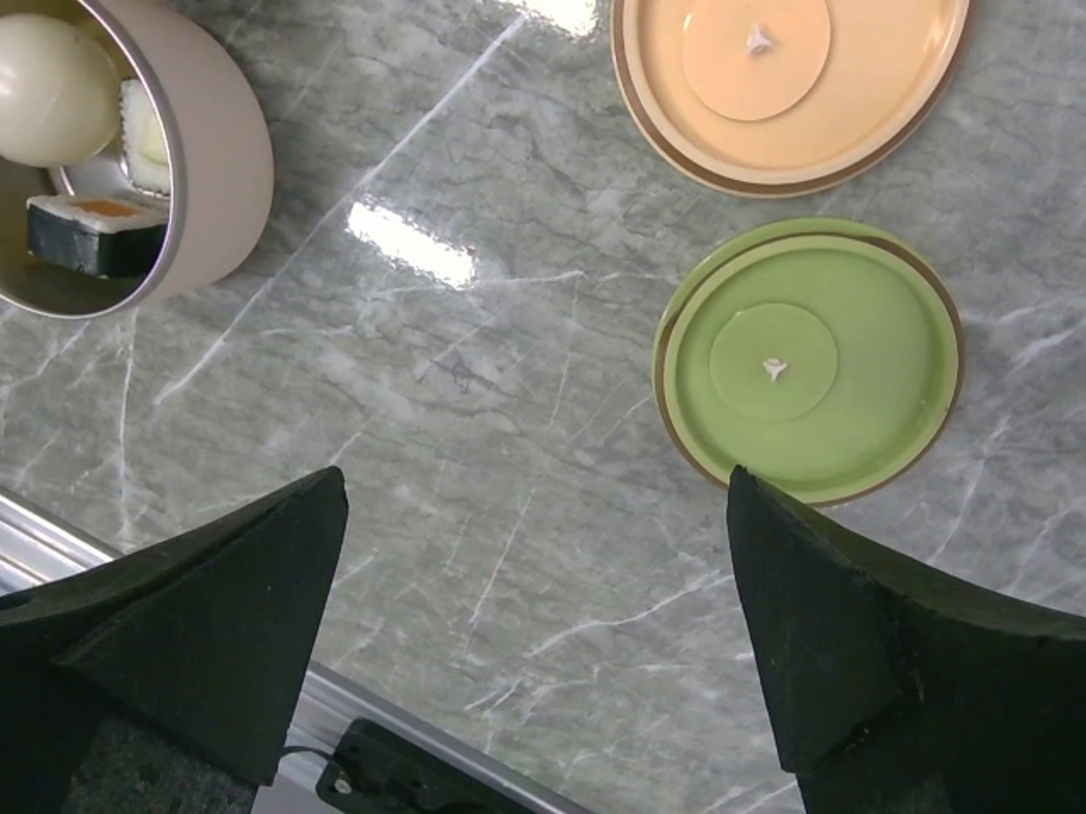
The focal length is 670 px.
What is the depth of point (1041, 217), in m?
0.230
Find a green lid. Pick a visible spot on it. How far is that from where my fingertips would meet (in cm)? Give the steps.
Where the fingertips would meet: pixel (530, 486), depth: about 14.9 cm
Green lid: pixel (808, 356), depth: about 25.0 cm
Ahead = object depth - fingertip depth = 25.0 - 14.9 = 10.1 cm
Right of the fingertips: about 10.0 cm
Down from the fingertips: about -3.6 cm
Total distance = sqrt(ahead^2 + right^2 + down^2) = sqrt(10.1^2 + 10.0^2 + (-3.6)^2) = 14.7 cm
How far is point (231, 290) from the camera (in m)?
0.300
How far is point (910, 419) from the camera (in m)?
0.254
